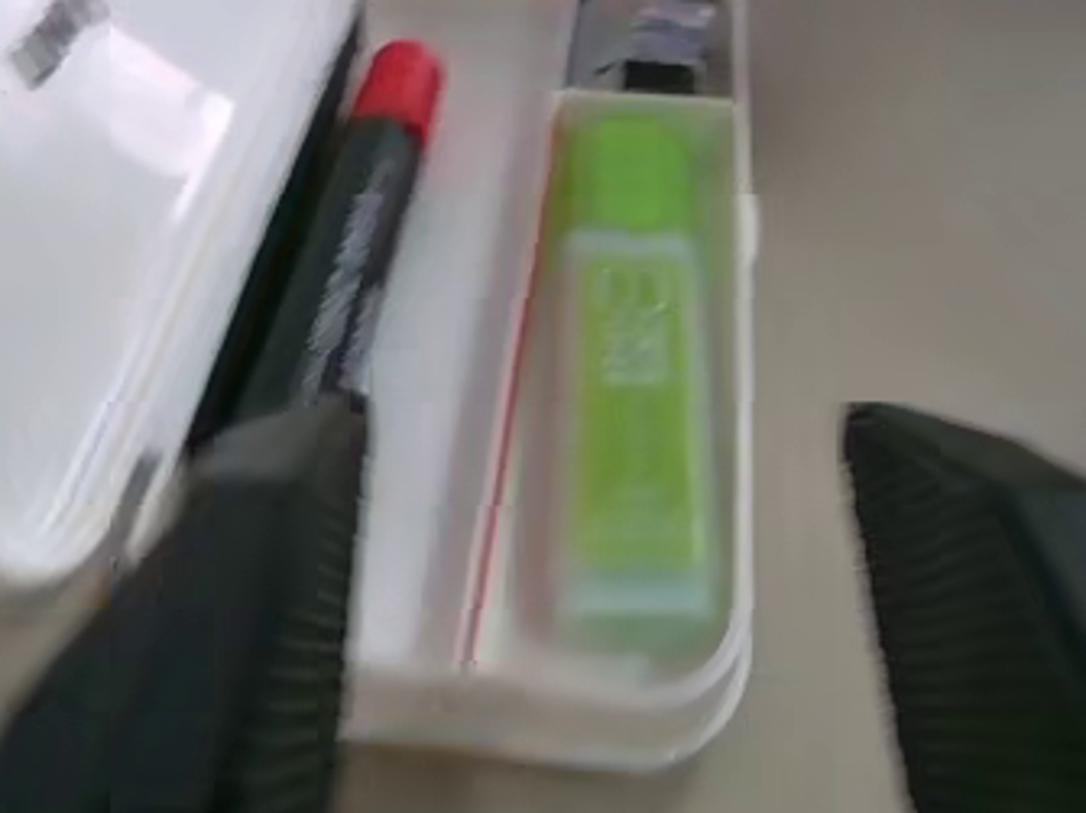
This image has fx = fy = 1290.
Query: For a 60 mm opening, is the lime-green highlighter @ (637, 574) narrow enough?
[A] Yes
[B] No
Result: A
